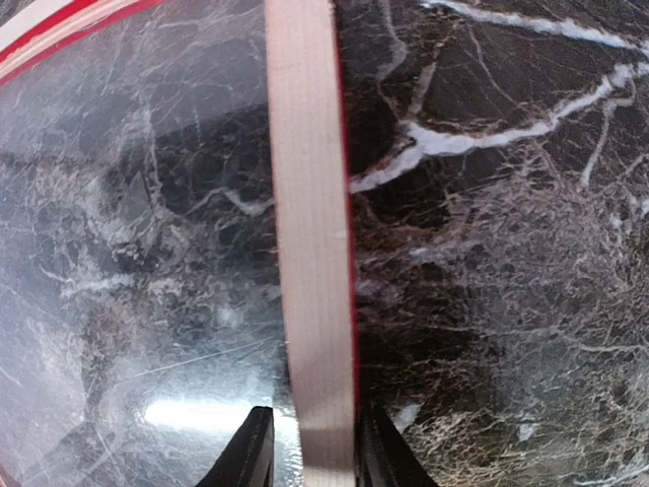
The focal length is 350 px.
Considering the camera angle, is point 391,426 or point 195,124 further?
point 195,124

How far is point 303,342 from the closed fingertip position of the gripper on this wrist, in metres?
0.025

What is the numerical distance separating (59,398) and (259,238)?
14.6 cm

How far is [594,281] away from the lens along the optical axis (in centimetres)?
8.5

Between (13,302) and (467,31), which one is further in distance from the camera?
(13,302)

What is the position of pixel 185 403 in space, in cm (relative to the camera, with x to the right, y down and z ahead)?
(-5.0, 6.1, 11.7)

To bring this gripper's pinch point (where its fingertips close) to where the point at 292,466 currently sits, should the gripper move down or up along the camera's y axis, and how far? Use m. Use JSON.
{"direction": "down", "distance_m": 0.031}

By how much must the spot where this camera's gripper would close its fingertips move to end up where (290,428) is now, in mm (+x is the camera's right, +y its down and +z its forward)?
(-9, 12, 16)

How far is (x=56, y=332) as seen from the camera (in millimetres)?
127

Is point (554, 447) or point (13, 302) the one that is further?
point (13, 302)

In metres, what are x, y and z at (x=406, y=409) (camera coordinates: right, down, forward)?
(0.029, 0.053, 0.101)

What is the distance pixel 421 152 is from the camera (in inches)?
3.60

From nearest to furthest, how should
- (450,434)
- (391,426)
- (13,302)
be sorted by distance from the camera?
(391,426), (450,434), (13,302)

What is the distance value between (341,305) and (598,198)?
0.087 m

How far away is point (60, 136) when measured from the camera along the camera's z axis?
114 mm

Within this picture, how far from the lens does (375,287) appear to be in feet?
0.323

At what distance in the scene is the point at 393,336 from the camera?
9.9 centimetres

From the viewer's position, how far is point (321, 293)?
9.3 cm

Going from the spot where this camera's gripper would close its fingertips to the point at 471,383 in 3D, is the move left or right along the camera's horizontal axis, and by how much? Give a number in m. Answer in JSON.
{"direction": "right", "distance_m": 0.049}

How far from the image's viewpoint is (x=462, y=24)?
0.275 feet

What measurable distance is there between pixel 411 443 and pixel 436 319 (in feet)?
0.154

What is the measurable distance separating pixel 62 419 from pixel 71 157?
138 millimetres

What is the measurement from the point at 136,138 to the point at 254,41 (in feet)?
0.171

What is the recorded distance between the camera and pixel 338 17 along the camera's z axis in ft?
0.295

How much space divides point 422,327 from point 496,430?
0.165 ft

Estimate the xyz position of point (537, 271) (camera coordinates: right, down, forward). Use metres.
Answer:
(0.066, 0.008, 0.089)

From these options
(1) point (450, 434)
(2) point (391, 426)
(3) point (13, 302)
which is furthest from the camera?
(3) point (13, 302)
